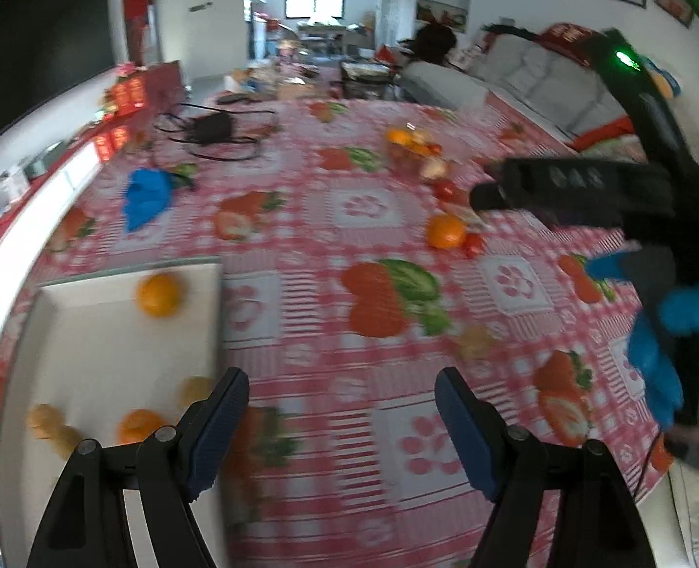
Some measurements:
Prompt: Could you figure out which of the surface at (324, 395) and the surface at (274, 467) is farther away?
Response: surface at (324, 395)

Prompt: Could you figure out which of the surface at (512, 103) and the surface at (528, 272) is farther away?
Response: surface at (512, 103)

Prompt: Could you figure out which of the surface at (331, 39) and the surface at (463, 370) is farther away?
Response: surface at (331, 39)

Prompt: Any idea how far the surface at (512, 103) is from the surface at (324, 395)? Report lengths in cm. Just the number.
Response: 188.3

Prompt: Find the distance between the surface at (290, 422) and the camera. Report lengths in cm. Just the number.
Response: 16.8

